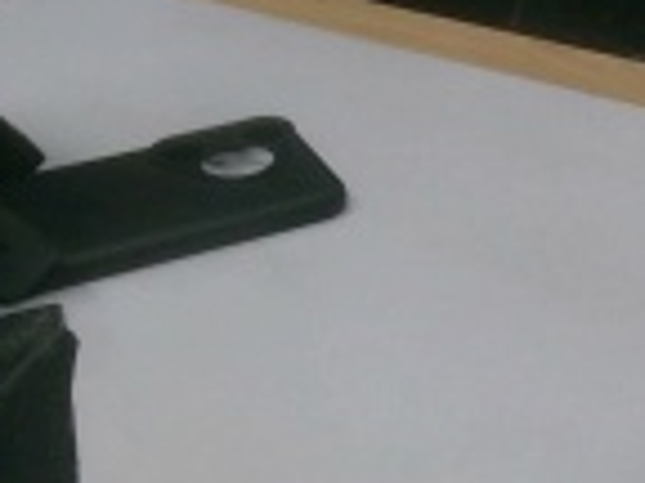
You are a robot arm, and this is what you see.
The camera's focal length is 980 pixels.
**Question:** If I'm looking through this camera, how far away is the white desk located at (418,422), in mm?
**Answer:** 279 mm, roughly.

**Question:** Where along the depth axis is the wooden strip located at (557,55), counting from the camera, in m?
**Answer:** 0.553 m from the camera.

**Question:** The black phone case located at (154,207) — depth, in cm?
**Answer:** That's 37.5 cm.

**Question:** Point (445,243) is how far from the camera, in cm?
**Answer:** I'd say 36.0 cm.

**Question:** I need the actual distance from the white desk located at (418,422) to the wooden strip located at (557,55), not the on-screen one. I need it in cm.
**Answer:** Looks like 33.4 cm.

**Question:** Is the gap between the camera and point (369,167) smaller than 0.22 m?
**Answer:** no

